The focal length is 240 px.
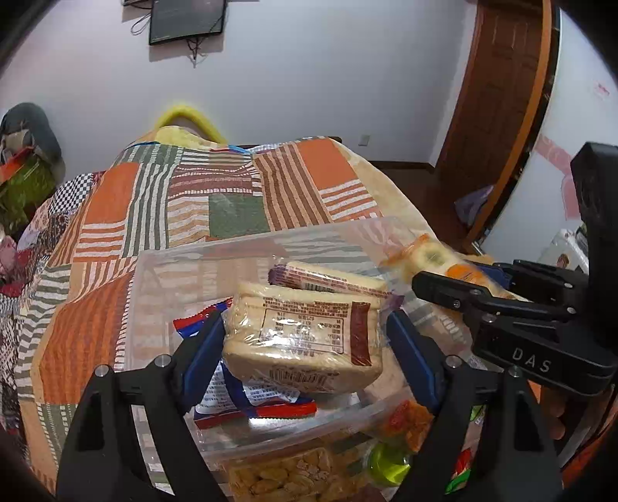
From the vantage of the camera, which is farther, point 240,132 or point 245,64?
point 240,132

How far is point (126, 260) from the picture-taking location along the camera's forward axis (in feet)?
1.070

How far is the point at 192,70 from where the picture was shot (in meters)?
0.883

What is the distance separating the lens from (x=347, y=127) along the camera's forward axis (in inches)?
59.81

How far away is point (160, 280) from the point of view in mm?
232

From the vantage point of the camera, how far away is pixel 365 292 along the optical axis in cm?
19.0

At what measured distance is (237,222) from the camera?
16.21 inches

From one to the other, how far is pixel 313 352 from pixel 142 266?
266 mm

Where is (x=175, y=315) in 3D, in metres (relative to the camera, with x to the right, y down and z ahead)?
(-0.134, 0.066, 0.203)

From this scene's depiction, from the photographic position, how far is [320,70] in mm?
1146

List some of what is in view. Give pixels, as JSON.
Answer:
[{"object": "clear-wrapped cake", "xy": [305, 340]}]

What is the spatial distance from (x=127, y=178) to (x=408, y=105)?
1895 millimetres

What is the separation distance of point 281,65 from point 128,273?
1356 mm

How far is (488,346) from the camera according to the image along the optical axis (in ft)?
0.233

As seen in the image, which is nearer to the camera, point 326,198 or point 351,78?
point 326,198

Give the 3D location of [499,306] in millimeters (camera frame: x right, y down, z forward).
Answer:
(89, 26, 82)

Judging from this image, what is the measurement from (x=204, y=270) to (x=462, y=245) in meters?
1.421
